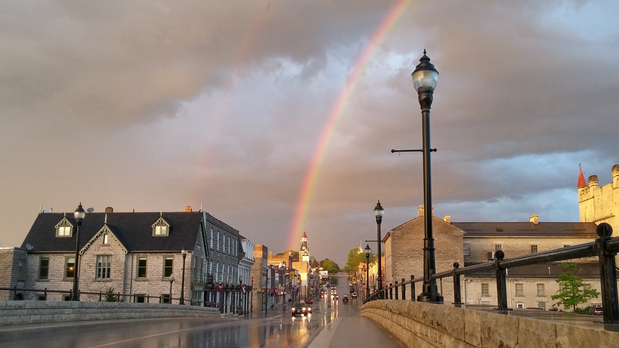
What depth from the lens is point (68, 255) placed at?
2080 inches

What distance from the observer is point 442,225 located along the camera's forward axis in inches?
2884

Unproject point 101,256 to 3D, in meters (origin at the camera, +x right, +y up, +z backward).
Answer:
(-21.20, -8.45, -51.88)

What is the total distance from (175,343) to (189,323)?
11812mm

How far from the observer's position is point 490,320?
522cm

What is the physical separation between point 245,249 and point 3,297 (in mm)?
32463

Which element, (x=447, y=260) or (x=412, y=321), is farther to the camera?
(x=447, y=260)

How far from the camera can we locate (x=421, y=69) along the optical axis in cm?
1173

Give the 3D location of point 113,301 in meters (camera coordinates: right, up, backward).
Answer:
(-12.79, -8.36, -33.09)

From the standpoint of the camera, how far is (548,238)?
77374 mm

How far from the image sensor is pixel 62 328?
58.5ft

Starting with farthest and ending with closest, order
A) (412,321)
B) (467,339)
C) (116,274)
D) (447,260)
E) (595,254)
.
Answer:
(447,260) → (116,274) → (412,321) → (467,339) → (595,254)

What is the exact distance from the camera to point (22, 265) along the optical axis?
53.0 metres

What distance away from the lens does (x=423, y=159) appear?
1141 cm

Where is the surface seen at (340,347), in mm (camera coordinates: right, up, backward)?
(699, -3877, -11082)

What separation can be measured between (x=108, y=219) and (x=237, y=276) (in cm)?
2122

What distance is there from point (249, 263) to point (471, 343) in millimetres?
73992

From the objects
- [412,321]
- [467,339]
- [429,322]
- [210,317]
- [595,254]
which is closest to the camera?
[595,254]

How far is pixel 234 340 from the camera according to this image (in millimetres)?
14121

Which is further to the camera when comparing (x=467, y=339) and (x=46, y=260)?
(x=46, y=260)

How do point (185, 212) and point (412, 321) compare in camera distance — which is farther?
point (185, 212)

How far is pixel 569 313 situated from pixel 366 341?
8.36 metres

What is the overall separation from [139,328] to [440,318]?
49.7 ft
